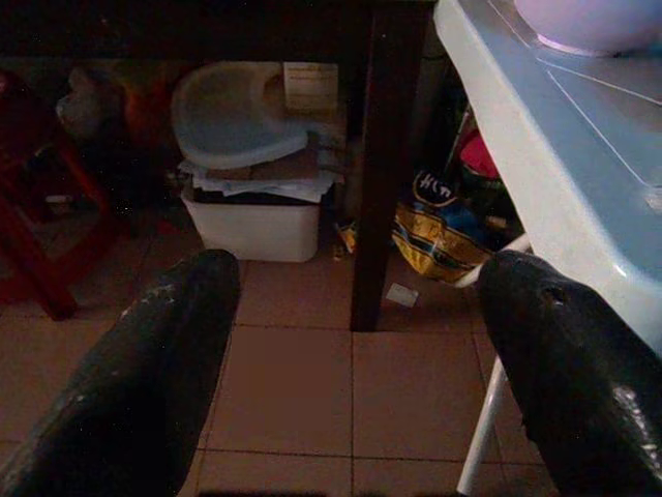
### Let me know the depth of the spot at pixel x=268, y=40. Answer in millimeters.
473mm

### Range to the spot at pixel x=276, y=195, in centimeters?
90.9cm

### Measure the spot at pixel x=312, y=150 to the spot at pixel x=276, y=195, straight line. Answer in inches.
5.5in

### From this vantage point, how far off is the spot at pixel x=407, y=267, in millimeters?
1045mm

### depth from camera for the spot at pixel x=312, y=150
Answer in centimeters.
96.1cm

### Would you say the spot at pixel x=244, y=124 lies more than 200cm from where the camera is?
no

